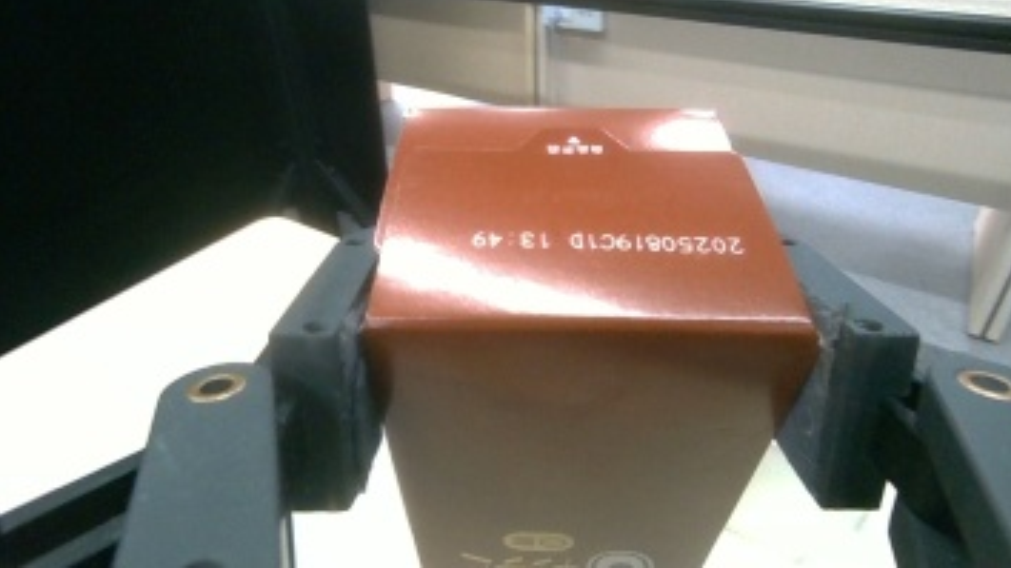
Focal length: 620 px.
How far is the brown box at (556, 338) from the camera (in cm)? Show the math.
Physical size ~ 5.3 cm
Edge pixels: (366, 338), (815, 338)
Size in the image = 815 - 366 = 449 px
Depth = focal length * physical size / size in the image = 620 * 5.3 / 449 = 7.3 cm
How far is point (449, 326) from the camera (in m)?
0.073
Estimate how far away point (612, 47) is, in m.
1.574
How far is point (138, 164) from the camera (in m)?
1.296
